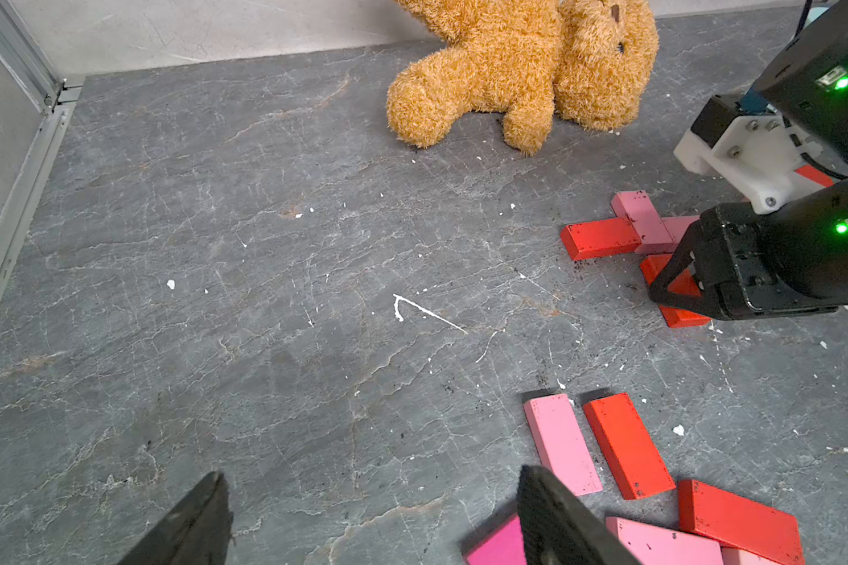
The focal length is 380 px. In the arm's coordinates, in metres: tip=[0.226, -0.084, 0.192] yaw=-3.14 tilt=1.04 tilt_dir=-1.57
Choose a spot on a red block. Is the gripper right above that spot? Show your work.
Red block: pixel (724, 516)
Where the gripper would land: (377, 525)
Gap right in the image: about 0.219 m
Gap up in the image: about 0.004 m
Image right, in the arm's axes = (cos(yaw), sin(yaw)) = (cos(-3.14), sin(-3.14)) = (-1.000, -0.002)
Image up, in the arm's axes = (-sin(yaw), cos(yaw)) = (0.002, -1.000)
Move = gap right * image right + gap up * image up = 0.219 * (-1.000, -0.002) + 0.004 * (0.002, -1.000) = (-0.219, -0.004) m
Goal = tip + move = (0.226, -0.084) + (-0.219, -0.004) = (0.007, -0.088) m
Distance to move = sqrt((-0.219)^2 + (-0.004)^2) = 0.219 m
Lined up (within 0.02 m)? 0.219 >= 0.02, so no
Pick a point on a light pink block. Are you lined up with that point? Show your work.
Light pink block: pixel (553, 424)
Where the gripper would land: (377, 525)
Gap right in the image: about 0.123 m
Gap up in the image: about 0.057 m
Image right, in the arm's axes = (cos(yaw), sin(yaw)) = (cos(-3.14), sin(-3.14)) = (-1.000, -0.002)
Image up, in the arm's axes = (-sin(yaw), cos(yaw)) = (0.002, -1.000)
Move = gap right * image right + gap up * image up = 0.123 * (-1.000, -0.002) + 0.057 * (0.002, -1.000) = (-0.123, -0.057) m
Goal = tip + move = (0.226, -0.084) + (-0.123, -0.057) = (0.103, -0.141) m
Distance to move = sqrt((-0.123)^2 + (-0.057)^2) = 0.136 m
Lined up (within 0.02 m)? 0.136 >= 0.02, so no
